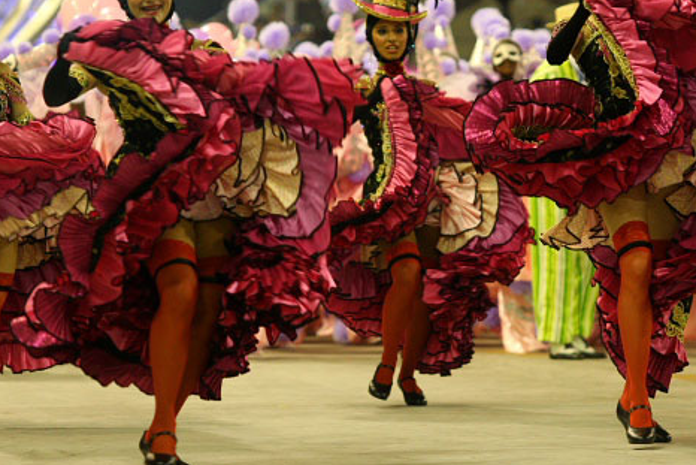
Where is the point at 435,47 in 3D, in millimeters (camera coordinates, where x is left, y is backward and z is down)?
(-583, -21581, -1235)

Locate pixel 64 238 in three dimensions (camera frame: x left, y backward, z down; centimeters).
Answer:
(80, -910, 2)

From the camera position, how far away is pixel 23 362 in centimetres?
1255

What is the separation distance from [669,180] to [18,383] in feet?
20.1

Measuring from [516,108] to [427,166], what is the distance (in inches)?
129

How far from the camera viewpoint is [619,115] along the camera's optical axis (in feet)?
34.6

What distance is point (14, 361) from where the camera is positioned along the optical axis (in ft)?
41.1

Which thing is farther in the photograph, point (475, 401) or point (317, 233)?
point (475, 401)

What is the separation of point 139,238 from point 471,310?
547 cm

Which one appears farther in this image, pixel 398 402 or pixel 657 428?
pixel 398 402

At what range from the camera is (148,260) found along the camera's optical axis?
9136mm

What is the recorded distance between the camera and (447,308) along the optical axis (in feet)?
46.2

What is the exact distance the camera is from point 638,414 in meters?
10.3

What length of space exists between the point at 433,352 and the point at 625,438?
352cm

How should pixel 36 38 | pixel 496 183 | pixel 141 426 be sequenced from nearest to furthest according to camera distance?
pixel 141 426 < pixel 496 183 < pixel 36 38

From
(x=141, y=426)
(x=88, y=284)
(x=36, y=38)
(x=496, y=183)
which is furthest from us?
(x=36, y=38)

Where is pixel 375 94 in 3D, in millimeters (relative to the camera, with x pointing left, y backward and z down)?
(-121, -14159, -601)

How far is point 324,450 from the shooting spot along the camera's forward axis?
10.3m

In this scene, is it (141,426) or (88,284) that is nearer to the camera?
(88,284)

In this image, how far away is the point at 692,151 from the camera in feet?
34.1

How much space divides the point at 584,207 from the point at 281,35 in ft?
37.1

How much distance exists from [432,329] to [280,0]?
3602 cm

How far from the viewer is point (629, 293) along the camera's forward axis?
411 inches
